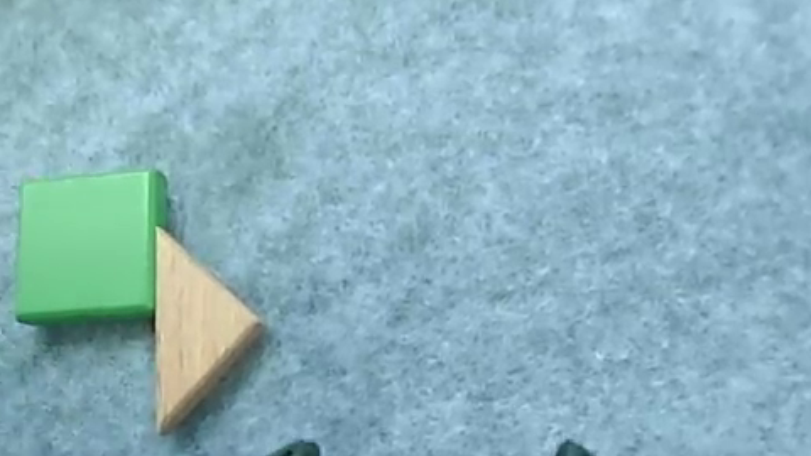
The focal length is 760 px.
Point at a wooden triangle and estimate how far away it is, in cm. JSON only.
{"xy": [196, 330], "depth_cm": 17.4}
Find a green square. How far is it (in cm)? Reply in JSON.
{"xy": [90, 245], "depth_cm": 18.2}
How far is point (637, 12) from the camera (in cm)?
17.8
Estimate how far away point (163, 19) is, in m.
0.200
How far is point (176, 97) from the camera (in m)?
0.196
